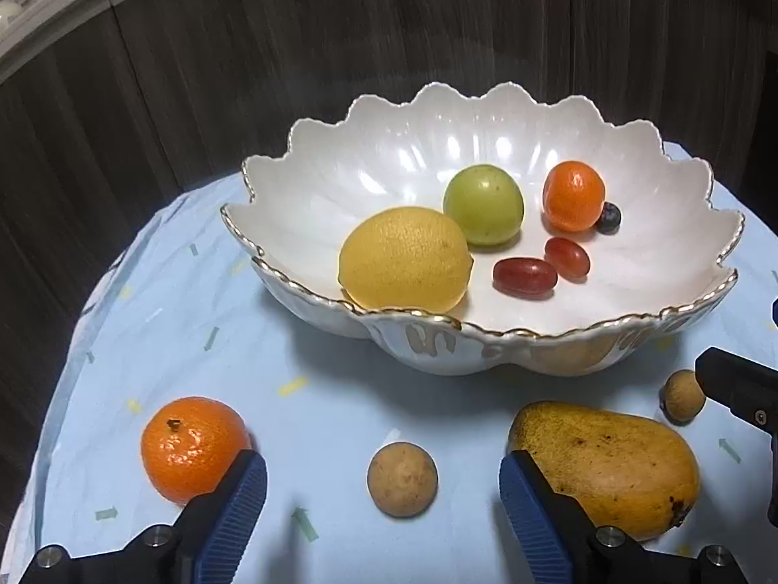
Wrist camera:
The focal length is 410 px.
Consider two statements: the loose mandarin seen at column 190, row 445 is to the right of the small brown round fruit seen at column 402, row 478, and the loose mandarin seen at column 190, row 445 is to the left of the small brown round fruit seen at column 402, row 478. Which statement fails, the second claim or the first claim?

the first claim

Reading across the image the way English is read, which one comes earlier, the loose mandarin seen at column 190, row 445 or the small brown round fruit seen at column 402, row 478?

the loose mandarin

